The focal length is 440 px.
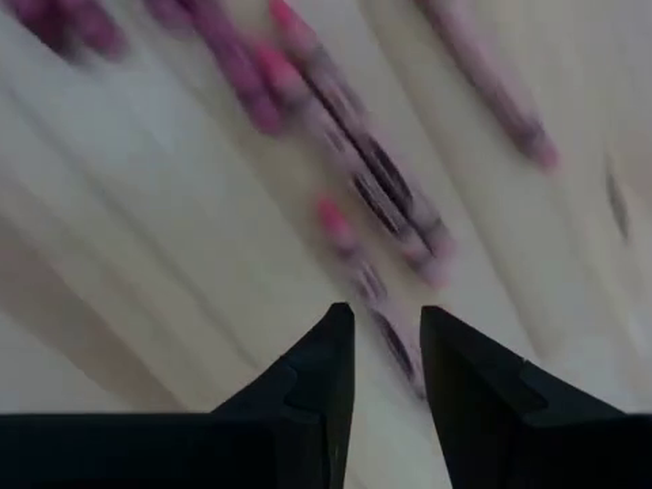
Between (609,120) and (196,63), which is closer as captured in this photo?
(196,63)

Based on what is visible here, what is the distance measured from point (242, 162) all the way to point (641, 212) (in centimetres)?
14.3

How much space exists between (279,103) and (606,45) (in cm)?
10.8

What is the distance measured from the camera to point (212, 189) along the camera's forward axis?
0.441 feet

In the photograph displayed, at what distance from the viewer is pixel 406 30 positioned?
5.14 inches

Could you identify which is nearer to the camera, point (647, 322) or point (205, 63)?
point (205, 63)

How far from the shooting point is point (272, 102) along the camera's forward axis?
0.423 ft

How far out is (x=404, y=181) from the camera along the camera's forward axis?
140mm

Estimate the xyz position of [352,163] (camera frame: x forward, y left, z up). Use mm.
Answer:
(136, -8, 25)

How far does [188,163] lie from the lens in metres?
0.132

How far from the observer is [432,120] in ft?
0.453

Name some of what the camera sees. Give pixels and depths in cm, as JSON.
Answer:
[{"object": "maroon crayons", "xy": [359, 162], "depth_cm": 13.5}]

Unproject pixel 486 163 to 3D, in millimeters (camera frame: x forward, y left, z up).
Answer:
(144, -53, 27)

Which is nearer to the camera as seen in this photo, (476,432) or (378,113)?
(476,432)

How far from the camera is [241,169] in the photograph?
134 mm

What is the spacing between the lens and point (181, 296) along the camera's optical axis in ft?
0.464

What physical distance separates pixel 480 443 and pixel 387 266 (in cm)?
8.2

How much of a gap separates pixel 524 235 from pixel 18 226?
0.520 ft
